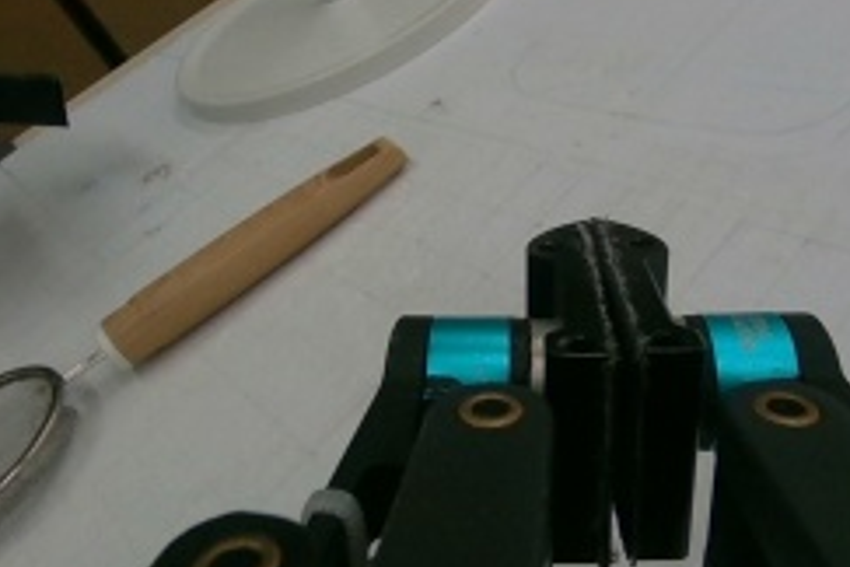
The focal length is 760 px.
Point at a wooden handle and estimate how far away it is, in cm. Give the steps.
Location: (239, 257)
Edges: (114, 346), (394, 148)
Span in pixels = √((394 - 114)² + (346 - 148)²) = 343 px
Physical span ≈ 11.7 cm
Distance = focal length × physical span / span in pixels = 760 × 11.7 / 343 = 25.9 cm
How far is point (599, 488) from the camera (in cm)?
7.6
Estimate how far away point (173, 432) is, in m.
0.231
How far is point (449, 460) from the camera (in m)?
0.061
